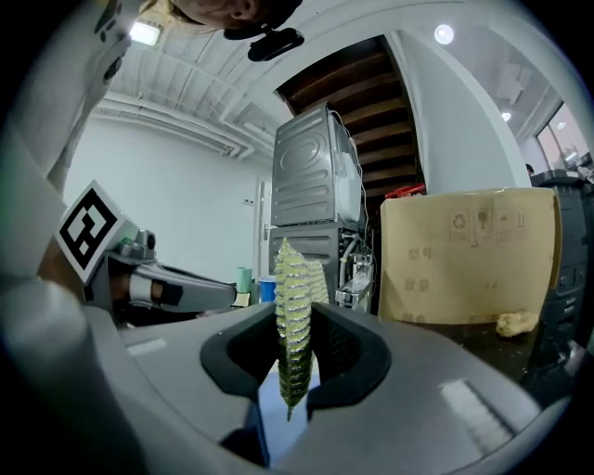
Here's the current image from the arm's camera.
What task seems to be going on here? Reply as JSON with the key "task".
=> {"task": "using a gripper to hold or pick up a ridged, shiny greenish object"}
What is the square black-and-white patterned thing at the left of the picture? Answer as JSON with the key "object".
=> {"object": "fiducial marker tag"}
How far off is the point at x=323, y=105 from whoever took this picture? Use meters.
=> 0.734
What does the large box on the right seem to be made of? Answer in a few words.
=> Brown cardboard
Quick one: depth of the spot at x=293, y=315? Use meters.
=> 0.071
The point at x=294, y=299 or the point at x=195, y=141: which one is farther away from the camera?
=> point at x=195, y=141
